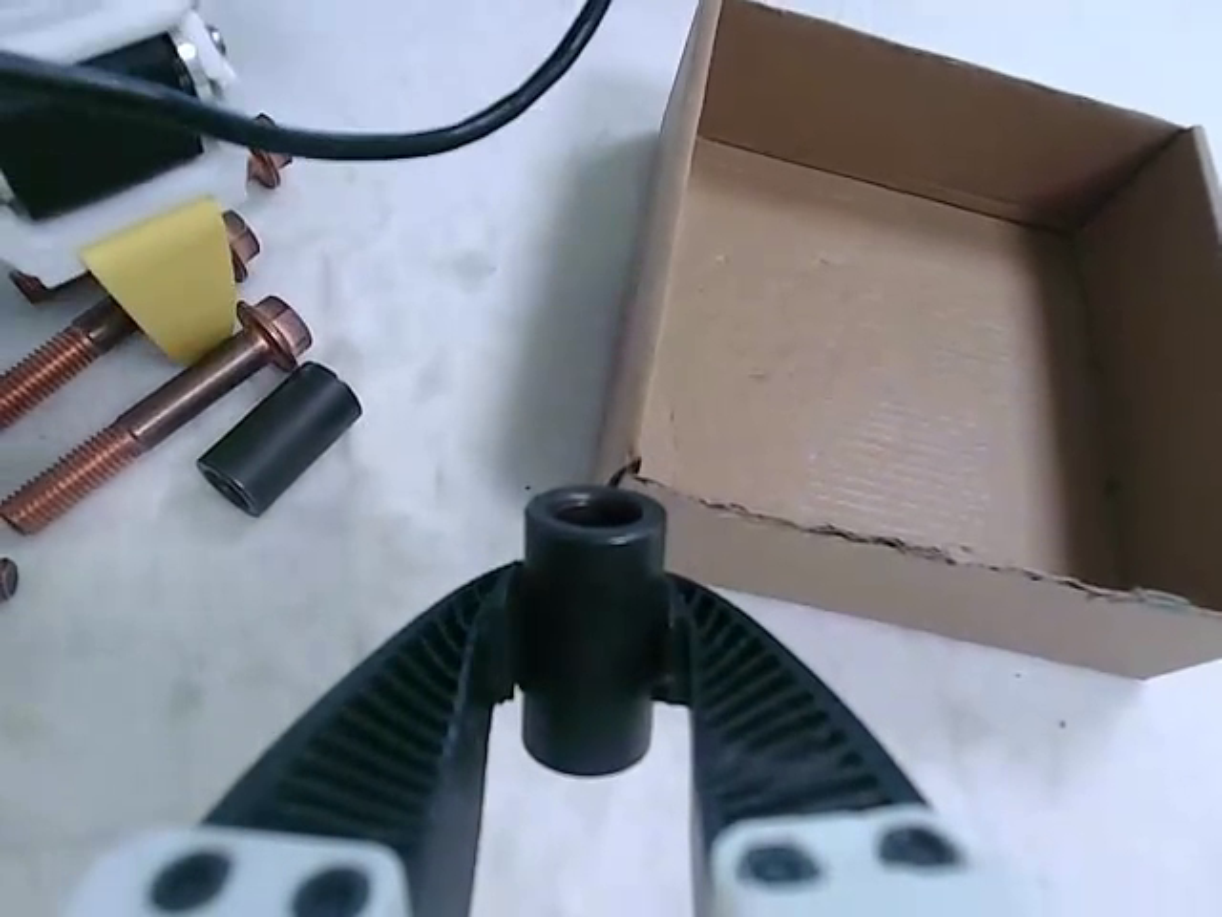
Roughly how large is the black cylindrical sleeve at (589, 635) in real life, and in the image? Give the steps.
Actual size ≈ 4.3 cm
Endpoints: (589, 488), (589, 774)
Size in pixels = 774 − 488 = 286 px
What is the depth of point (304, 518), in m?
0.203
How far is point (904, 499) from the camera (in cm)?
23.9
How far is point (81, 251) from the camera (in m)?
0.159
